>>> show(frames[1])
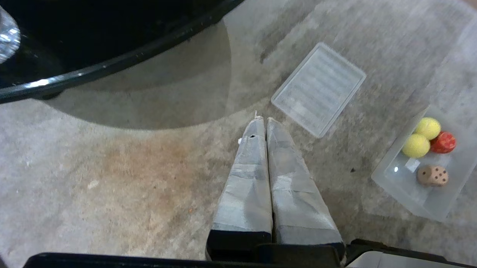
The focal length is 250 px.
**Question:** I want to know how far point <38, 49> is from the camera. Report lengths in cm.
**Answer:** approximately 24.6 centimetres

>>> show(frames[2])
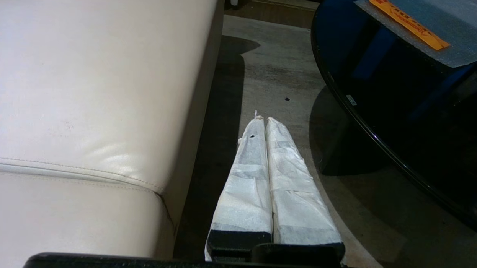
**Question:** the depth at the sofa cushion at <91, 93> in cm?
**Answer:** approximately 37.8 centimetres

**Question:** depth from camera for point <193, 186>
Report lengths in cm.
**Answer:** approximately 76.5 centimetres

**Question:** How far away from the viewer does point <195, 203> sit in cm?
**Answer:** approximately 73.9 centimetres

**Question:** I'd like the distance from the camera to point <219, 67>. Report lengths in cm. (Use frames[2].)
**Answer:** approximately 111.9 centimetres

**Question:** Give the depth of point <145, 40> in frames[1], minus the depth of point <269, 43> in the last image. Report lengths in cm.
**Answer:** -102.9 centimetres

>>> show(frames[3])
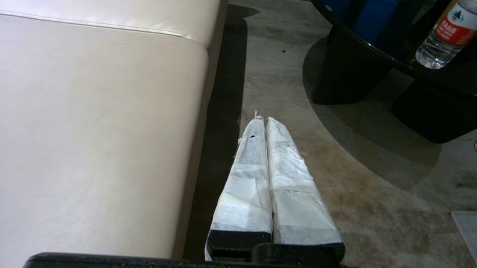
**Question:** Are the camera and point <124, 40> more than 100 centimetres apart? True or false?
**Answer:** false

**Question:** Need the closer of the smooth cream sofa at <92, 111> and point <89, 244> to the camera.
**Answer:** point <89, 244>

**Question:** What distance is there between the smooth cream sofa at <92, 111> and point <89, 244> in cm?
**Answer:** approximately 18.8 centimetres

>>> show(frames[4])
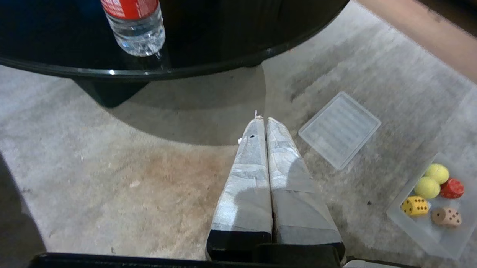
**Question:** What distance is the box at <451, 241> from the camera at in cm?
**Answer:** approximately 67.1 centimetres

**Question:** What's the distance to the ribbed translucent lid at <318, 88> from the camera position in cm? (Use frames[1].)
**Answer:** approximately 74.9 centimetres

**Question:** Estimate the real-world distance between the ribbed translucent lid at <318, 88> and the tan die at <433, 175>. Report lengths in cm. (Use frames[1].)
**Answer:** approximately 38.5 centimetres

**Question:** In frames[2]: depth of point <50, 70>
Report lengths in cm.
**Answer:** approximately 39.4 centimetres

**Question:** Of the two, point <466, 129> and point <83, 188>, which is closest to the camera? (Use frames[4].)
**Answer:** point <83, 188>

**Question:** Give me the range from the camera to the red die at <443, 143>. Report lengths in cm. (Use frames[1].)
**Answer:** approximately 67.0 centimetres

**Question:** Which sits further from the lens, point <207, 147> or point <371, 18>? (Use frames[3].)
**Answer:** point <207, 147>

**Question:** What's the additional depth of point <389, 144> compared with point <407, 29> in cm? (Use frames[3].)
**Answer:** approximately 33.2 centimetres

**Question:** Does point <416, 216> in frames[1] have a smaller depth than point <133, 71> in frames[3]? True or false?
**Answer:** false

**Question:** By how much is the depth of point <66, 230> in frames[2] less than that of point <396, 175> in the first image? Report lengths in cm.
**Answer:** 42.3 centimetres

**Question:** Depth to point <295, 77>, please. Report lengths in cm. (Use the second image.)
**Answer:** approximately 114.2 centimetres

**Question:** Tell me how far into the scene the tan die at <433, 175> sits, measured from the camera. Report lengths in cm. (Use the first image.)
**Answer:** approximately 64.3 centimetres

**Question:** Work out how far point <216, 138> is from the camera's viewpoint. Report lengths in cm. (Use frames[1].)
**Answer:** approximately 68.3 centimetres

